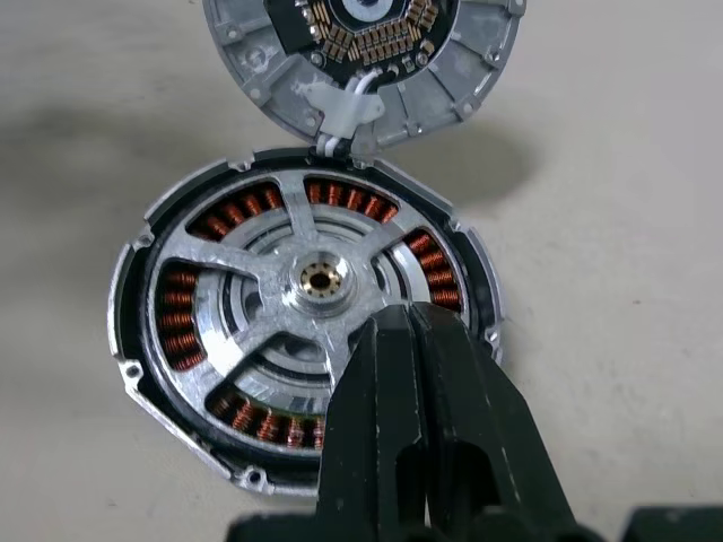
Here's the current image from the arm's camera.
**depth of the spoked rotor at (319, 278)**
Roughly 112 millimetres.

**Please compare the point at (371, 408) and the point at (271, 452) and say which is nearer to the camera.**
The point at (371, 408) is closer to the camera.

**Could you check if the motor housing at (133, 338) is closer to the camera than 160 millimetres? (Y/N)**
Y.

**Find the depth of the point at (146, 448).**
About 110 millimetres.

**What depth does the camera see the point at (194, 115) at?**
Its depth is about 165 millimetres.

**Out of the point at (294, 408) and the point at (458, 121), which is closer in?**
The point at (294, 408) is nearer the lens.

